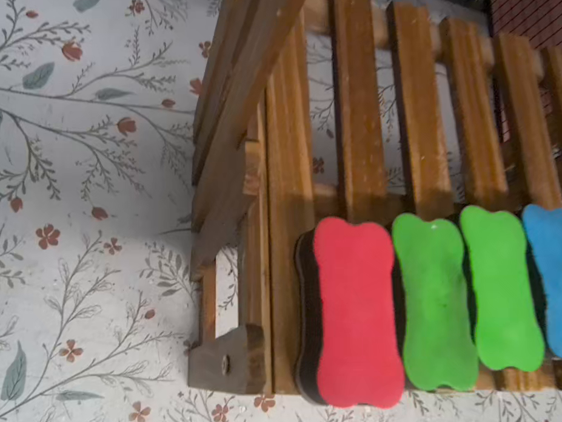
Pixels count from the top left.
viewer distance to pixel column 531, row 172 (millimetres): 254
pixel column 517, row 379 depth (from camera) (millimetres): 207
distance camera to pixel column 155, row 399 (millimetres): 271
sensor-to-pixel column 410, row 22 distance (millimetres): 259
